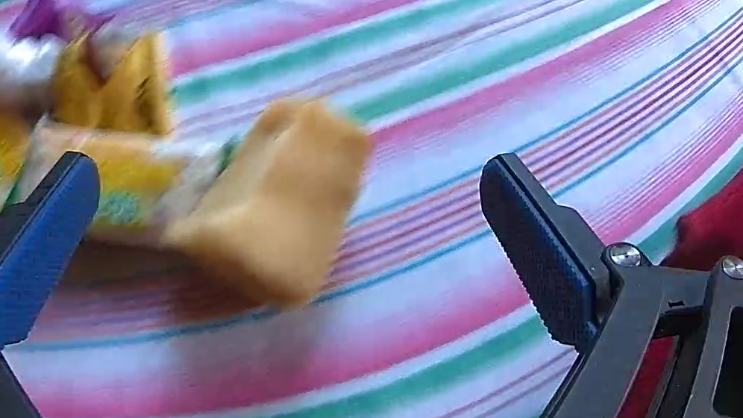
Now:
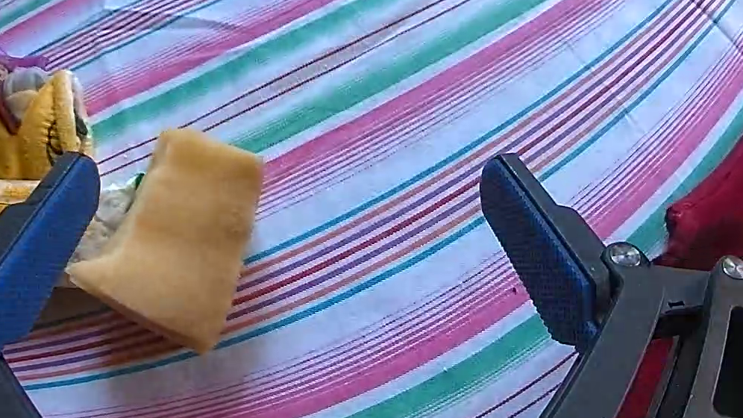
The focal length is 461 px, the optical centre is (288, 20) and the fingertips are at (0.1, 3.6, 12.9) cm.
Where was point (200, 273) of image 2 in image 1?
[310, 230]
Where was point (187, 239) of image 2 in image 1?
[302, 197]
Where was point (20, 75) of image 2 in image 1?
[111, 29]
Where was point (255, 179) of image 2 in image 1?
[362, 149]
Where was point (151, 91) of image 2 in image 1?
[236, 61]
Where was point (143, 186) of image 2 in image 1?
[250, 149]
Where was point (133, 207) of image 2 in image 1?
[232, 169]
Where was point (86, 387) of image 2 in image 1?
[148, 345]
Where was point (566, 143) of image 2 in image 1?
[603, 152]
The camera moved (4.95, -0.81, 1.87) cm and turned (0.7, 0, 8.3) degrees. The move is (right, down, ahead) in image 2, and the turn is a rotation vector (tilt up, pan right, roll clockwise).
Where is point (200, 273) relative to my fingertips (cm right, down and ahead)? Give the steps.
Same point in image 1: (310, 230)
Lens distortion: too large to triangulate
Depth ~ 13.4 cm
Right of the camera ~ -2.9 cm
Down from the camera ~ 8.4 cm
Offset = (right, down, depth) - fingertips = (-2.9, 8.4, 13.4) - (0.1, 3.6, 12.9) = (-3.0, 4.8, 0.5) cm
Would the fingertips close on that exact spot? no
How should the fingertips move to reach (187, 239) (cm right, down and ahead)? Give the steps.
Same point in image 1: (302, 197)
Lens distortion: too large to triangulate
Depth ~ 13.7 cm
Right of the camera ~ -3.3 cm
Down from the camera ~ 7.2 cm
Offset = (right, down, depth) - fingertips = (-3.3, 7.2, 13.7) - (0.1, 3.6, 12.9) = (-3.4, 3.6, 0.8) cm
Would the fingertips close on that exact spot? no
